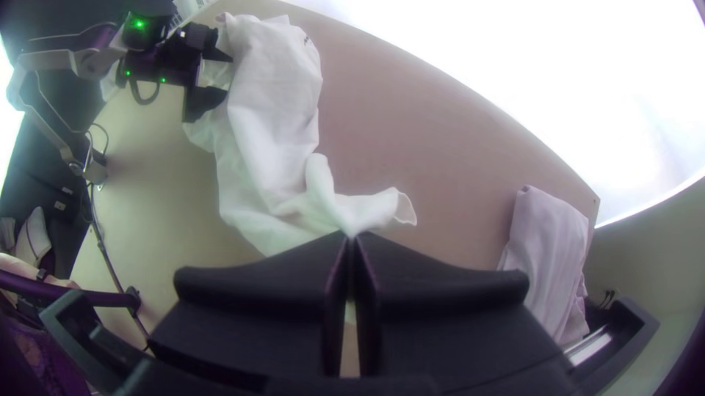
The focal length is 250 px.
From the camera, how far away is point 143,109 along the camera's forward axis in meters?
0.457

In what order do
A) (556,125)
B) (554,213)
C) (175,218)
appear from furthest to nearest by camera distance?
1. (556,125)
2. (175,218)
3. (554,213)

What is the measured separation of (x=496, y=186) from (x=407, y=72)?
26.1cm

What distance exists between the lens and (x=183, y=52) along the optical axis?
0.800 ft

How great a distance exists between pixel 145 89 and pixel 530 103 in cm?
102.6

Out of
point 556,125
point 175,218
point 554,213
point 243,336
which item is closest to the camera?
point 243,336

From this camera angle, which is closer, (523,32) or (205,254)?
(205,254)

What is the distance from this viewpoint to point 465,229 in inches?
13.12

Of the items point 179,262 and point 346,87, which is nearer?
point 179,262

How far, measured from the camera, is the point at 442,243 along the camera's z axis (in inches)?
12.88

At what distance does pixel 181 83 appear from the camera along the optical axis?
0.891 feet

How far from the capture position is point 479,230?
0.331m

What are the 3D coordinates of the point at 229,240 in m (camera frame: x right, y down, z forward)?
(-0.187, 0.109, 0.338)

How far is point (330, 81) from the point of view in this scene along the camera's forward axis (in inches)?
17.48

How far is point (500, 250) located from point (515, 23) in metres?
0.473

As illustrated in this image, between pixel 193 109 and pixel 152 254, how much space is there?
0.279 meters

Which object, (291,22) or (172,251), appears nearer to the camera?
(172,251)

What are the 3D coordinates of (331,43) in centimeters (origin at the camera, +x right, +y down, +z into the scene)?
(-4.6, -26.4, 48.8)

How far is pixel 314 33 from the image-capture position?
19.90 inches

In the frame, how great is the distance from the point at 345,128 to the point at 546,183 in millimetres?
370

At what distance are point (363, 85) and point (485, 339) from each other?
1.458 feet

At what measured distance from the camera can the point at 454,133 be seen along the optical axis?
39.4 centimetres

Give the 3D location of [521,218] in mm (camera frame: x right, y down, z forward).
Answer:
(242, 72, 301)
